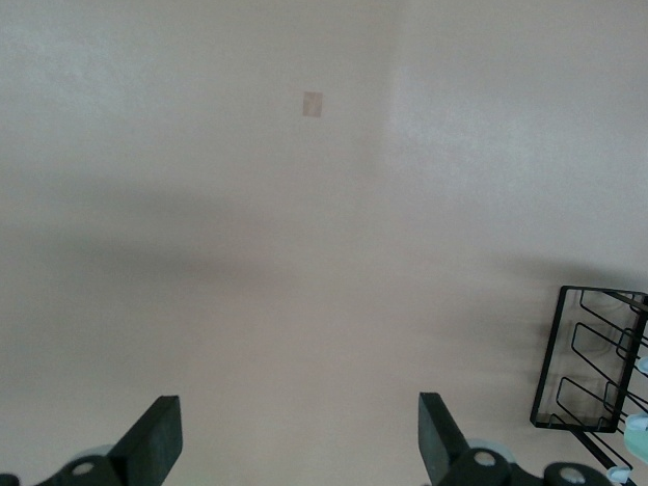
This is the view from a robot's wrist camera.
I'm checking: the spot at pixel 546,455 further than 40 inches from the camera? nope
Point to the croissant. I'd need a view that shows the croissant, and this one doesn't.
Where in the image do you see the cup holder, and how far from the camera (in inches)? 588,370, 23.5 inches
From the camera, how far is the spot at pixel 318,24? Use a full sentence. The spot at pixel 318,24 appears at a camera distance of 19.7 inches.
